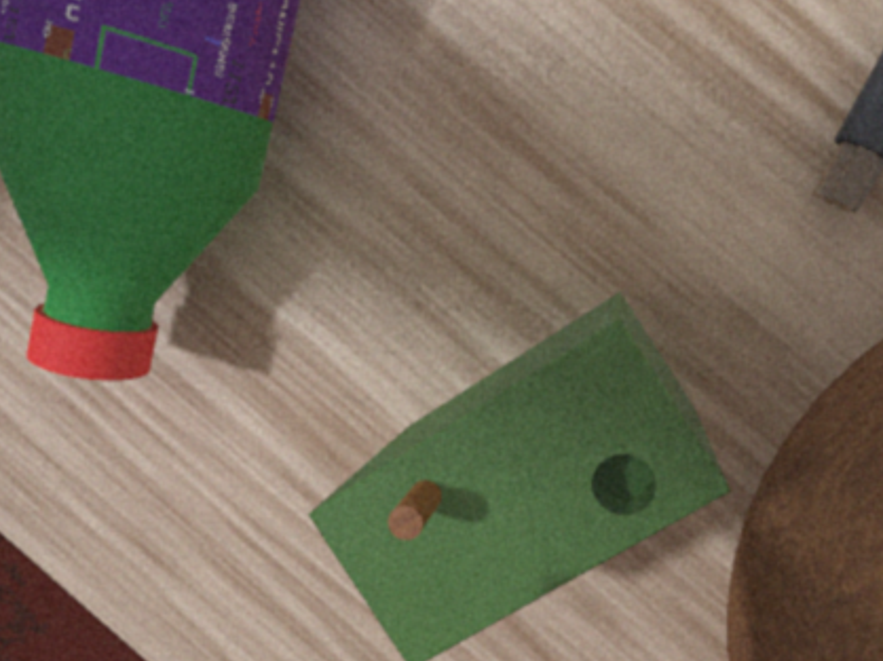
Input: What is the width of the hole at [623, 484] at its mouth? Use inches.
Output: 0.5 in
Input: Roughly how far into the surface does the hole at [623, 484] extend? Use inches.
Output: 0.4 in
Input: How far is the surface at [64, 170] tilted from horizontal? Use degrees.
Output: 30 deg
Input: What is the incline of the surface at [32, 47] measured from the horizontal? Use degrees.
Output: 7 deg
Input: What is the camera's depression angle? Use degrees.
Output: 75 deg
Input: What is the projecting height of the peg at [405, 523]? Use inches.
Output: 0.6 in
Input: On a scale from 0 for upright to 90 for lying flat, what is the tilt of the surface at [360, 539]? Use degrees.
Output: 90 deg
